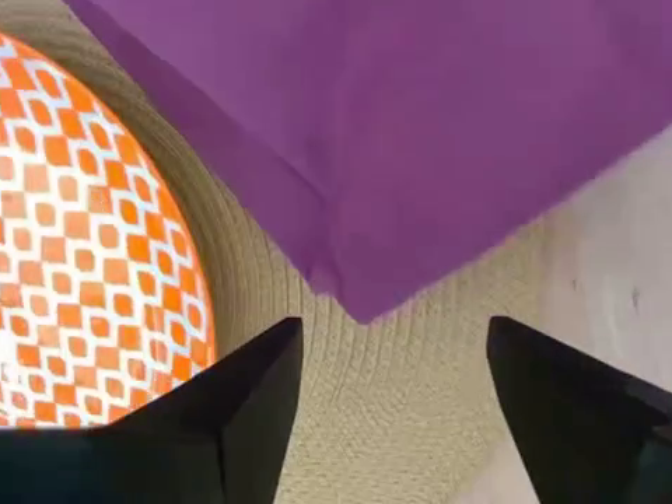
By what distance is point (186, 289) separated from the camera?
0.542ft

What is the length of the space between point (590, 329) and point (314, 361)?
100mm

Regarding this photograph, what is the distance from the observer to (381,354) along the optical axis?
0.170 metres

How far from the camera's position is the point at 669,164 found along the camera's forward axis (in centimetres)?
13.3

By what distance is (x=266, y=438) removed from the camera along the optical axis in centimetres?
7.7

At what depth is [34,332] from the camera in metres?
0.200

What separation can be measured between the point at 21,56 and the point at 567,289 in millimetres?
198

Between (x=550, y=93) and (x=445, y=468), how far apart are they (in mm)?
142

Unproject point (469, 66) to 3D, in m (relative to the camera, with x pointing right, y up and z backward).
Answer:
(0.040, 0.055, -0.133)

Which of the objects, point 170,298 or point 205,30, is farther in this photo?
point 170,298

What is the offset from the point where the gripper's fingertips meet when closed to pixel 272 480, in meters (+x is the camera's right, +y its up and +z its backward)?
(-0.025, -0.021, 0.029)

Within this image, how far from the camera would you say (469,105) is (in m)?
0.135

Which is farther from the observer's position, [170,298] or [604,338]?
[170,298]

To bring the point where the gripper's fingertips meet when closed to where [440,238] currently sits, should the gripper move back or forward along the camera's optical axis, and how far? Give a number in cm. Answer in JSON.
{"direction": "forward", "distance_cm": 4.1}

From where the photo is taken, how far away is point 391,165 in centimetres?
14.7

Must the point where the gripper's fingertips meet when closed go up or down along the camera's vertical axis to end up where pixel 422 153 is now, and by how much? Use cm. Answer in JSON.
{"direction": "up", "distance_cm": 5.0}

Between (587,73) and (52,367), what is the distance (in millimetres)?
235

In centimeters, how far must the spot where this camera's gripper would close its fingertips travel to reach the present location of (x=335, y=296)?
5.9

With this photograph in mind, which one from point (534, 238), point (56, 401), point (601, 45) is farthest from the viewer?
point (56, 401)

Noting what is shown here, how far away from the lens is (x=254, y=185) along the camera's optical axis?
0.163m

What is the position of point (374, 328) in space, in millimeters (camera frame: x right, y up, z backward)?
(14, -28, -168)

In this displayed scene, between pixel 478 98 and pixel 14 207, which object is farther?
pixel 14 207

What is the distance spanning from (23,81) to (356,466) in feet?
0.628

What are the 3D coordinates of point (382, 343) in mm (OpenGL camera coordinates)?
(18, -34, -169)

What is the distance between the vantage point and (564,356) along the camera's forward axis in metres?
0.080

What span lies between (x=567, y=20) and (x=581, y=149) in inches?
1.42

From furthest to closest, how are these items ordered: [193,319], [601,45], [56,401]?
[56,401] → [193,319] → [601,45]
